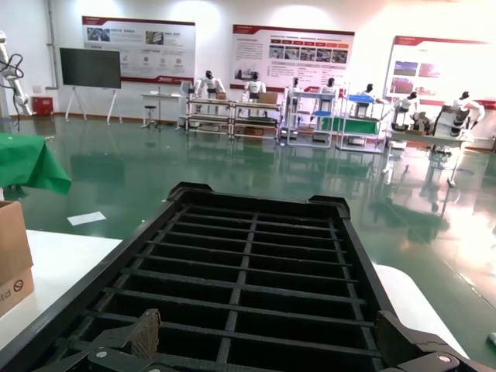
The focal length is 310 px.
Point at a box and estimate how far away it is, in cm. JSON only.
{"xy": [16, 261], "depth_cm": 48.0}
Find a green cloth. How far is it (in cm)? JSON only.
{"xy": [28, 163], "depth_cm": 176.1}
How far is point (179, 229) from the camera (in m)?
0.533
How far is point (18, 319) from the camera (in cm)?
46.3
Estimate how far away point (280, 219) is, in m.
0.596
